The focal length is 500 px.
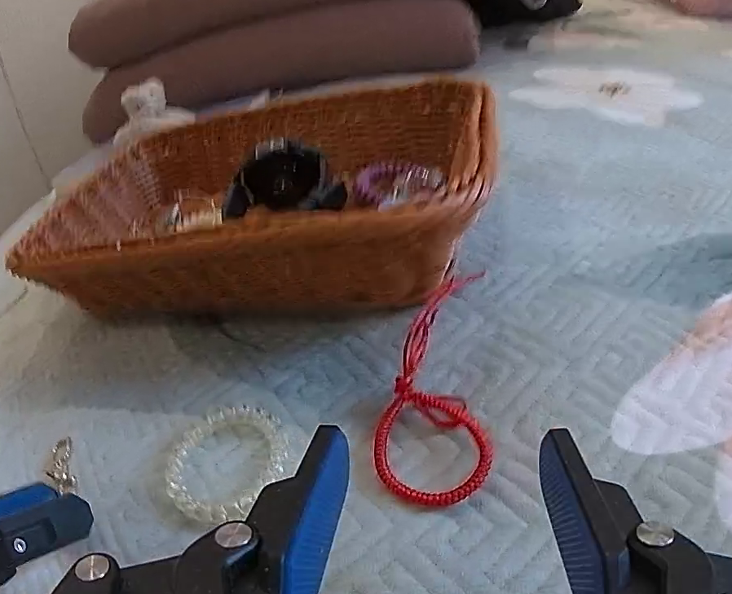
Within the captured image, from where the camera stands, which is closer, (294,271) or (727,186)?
(294,271)

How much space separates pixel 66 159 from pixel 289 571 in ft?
5.41

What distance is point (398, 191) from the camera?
0.880 ft

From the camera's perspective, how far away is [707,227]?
0.23 metres

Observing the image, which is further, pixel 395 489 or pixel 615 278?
pixel 615 278

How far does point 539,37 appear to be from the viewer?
0.69m

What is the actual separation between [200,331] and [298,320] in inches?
2.21

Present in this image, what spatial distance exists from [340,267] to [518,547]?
0.13 meters

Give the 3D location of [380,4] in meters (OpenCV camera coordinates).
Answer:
(0.005, -0.368, 0.555)

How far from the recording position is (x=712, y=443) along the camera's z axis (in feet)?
0.46

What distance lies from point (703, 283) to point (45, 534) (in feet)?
1.00

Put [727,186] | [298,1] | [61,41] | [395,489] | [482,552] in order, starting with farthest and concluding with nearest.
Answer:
[61,41], [298,1], [727,186], [395,489], [482,552]

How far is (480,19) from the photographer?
30.76 inches

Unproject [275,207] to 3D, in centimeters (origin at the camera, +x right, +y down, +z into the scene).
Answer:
(-5.4, -5.2, 28.7)

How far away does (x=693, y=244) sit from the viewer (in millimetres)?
223

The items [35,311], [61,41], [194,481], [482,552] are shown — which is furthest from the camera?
[61,41]

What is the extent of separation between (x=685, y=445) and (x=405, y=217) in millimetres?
129

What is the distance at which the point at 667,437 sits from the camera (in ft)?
0.48

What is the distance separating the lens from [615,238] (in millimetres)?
240

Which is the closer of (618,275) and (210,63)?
(618,275)

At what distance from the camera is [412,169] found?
0.27 metres

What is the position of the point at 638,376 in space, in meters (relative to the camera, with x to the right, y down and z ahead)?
(0.104, 0.031, 0.171)

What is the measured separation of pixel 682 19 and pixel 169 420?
1129mm
